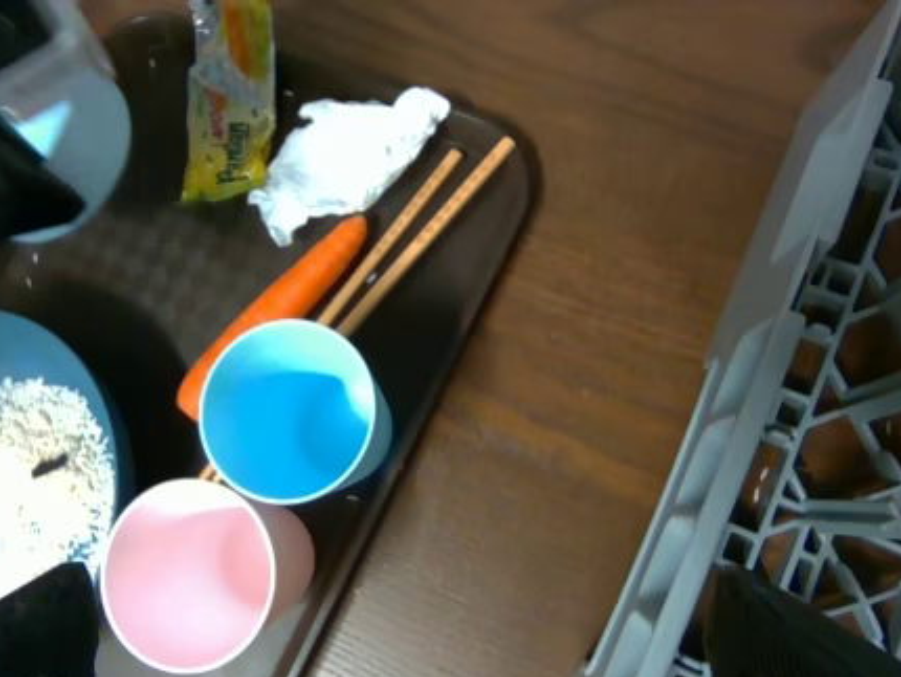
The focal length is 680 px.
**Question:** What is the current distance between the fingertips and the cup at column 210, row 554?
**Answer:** 22.2 cm

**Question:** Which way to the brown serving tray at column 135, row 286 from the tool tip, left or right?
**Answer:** Left

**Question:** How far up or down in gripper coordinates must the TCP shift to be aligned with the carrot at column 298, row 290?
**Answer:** Down by 3.7 cm

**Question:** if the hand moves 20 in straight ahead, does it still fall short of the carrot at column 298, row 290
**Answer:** No

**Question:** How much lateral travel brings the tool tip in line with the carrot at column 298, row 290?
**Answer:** Left by 6.0 cm

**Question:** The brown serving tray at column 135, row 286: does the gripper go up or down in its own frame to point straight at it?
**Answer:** Down

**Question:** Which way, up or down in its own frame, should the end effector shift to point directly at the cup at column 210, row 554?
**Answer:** Down

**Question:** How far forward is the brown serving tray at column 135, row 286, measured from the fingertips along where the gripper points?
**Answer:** 31.4 cm

